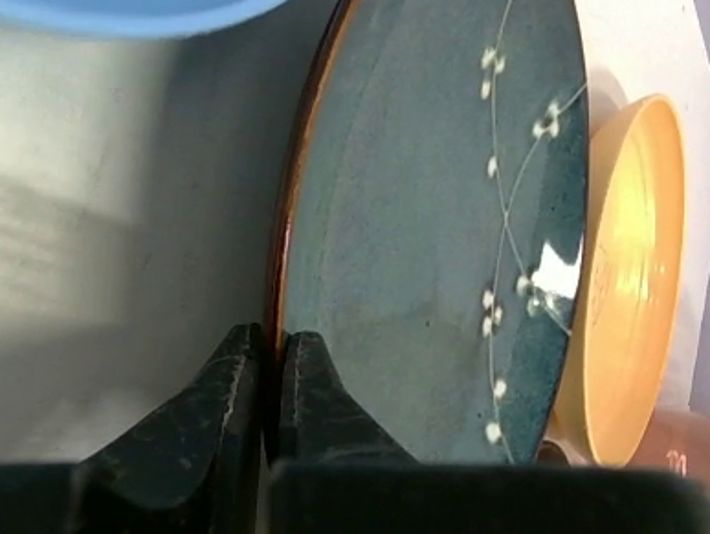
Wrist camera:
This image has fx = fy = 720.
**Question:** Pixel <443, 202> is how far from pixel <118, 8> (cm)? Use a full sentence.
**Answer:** A string stretched from pixel <118, 8> to pixel <443, 202> would measure 14.3 centimeters.

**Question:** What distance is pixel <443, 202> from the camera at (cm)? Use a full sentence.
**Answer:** Seen from the camera, pixel <443, 202> lies at a depth of 23.4 centimeters.

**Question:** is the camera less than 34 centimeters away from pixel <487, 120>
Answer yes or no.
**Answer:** Yes

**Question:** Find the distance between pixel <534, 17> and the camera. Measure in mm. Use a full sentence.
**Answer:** Pixel <534, 17> appears at a camera distance of 243 millimeters.

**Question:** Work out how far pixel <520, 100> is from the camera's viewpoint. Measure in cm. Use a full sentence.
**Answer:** Pixel <520, 100> has a depth from the camera of 25.8 centimeters.

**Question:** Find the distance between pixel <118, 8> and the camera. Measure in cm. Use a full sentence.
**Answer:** The range from the camera to pixel <118, 8> is 10.8 centimeters.

